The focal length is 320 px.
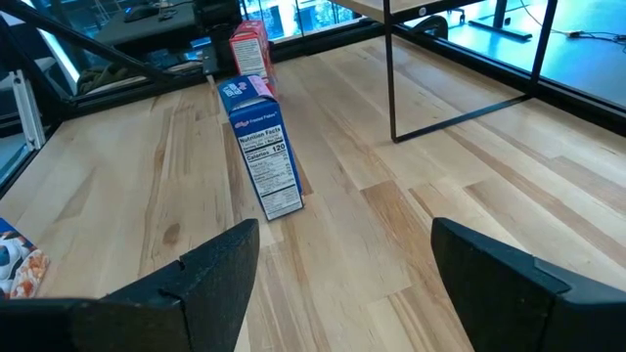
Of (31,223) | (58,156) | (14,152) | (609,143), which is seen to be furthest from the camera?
(14,152)

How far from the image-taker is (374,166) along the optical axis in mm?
361

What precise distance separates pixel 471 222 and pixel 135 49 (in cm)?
102.6

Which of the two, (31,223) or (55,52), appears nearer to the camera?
(31,223)

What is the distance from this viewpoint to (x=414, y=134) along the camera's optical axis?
0.40 m

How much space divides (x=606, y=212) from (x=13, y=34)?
0.86 m

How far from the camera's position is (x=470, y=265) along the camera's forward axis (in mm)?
82

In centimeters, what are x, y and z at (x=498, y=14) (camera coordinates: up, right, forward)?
(157.5, 174.0, 306.5)

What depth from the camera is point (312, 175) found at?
367mm

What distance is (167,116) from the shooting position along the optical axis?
22.42 inches

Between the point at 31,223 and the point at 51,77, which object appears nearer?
the point at 31,223

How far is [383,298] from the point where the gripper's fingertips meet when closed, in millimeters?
152

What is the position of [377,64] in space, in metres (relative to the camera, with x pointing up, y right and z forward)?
(0.212, 0.109, 0.601)

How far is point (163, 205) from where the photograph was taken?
370mm

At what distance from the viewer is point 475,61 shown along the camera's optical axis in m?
0.51

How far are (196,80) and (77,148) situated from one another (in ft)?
0.85

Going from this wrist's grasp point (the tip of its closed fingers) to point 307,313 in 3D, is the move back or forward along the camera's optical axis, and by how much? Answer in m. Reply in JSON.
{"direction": "forward", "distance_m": 0.128}

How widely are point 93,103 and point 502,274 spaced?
0.78 meters

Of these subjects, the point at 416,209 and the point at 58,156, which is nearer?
the point at 416,209

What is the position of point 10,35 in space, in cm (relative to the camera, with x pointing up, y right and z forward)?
(23.9, -52.8, 53.9)

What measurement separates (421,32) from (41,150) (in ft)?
2.44

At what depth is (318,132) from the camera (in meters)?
0.44

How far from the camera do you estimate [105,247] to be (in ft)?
1.08

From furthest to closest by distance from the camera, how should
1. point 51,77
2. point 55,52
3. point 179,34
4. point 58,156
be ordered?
point 179,34
point 55,52
point 51,77
point 58,156

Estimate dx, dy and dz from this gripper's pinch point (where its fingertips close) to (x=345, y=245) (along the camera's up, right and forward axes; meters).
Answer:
(-0.043, 0.013, 0.172)

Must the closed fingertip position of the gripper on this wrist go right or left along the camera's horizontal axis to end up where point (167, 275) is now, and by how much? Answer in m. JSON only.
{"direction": "left", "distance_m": 0.043}

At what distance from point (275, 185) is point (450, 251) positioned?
0.716 ft
